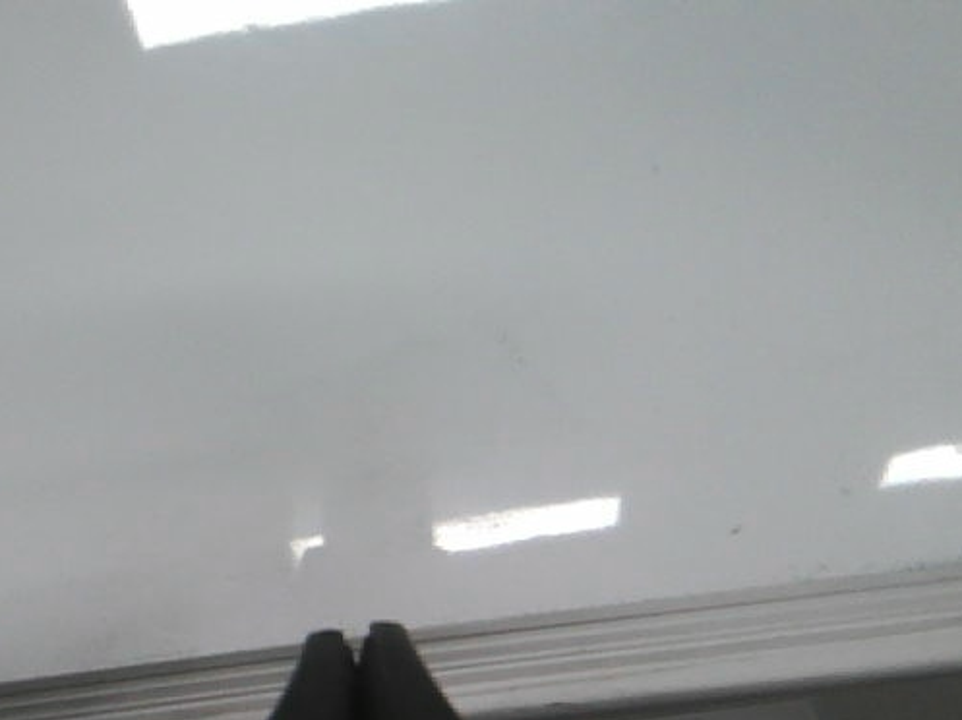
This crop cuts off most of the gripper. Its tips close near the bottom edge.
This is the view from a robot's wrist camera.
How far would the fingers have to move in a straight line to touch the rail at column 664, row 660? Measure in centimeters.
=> 8.6 cm
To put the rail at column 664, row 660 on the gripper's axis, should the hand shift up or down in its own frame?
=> down
